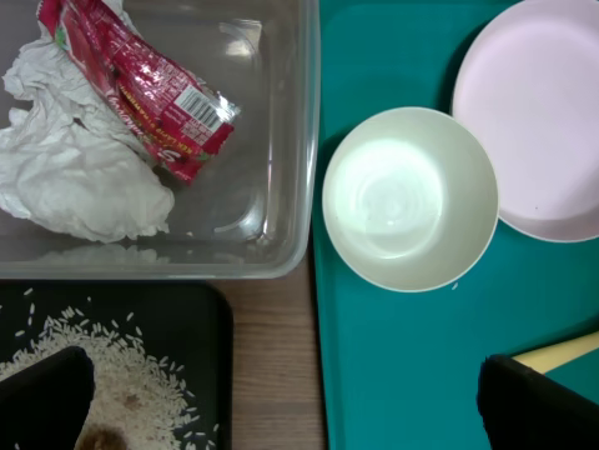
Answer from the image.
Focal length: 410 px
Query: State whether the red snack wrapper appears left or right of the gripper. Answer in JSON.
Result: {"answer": "left"}
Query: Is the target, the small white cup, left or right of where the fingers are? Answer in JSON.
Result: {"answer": "right"}
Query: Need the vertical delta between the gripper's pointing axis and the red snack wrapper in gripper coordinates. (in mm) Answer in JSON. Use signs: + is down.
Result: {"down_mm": -21}
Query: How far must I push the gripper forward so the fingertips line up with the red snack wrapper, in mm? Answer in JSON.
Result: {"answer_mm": 195}
